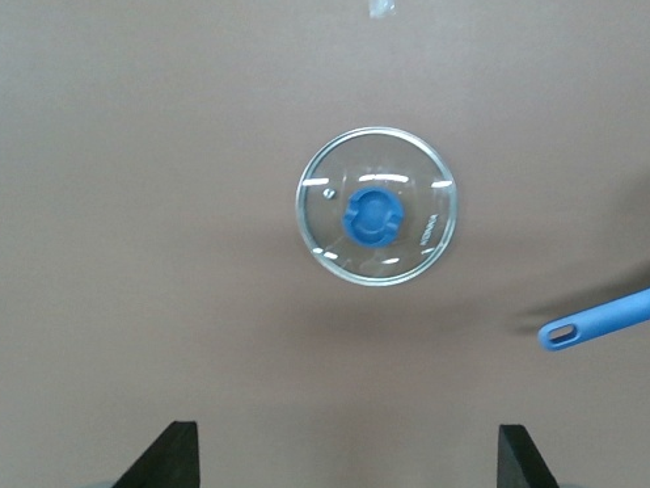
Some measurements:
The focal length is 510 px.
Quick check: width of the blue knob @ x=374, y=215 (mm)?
Something like 54 millimetres.
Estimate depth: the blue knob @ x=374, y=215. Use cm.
50.3 centimetres.
